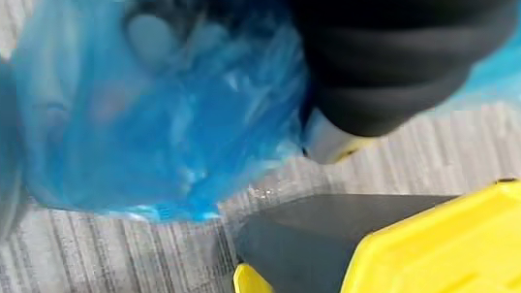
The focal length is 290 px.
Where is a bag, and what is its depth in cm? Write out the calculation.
Pixel: (152, 117)
Endpoints: (16, 92), (306, 92)
Span in pixels = 306 − 16 = 290 px
Actual span ≈ 7.7 cm
Distance from the camera = focal length × actual span ÷ span in pixels = 290 × 7.7 ÷ 290 = 7.7 cm
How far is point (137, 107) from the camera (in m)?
0.078
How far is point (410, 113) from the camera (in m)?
0.068
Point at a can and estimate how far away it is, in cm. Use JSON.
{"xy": [405, 281], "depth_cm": 27.0}
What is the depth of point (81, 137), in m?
0.078
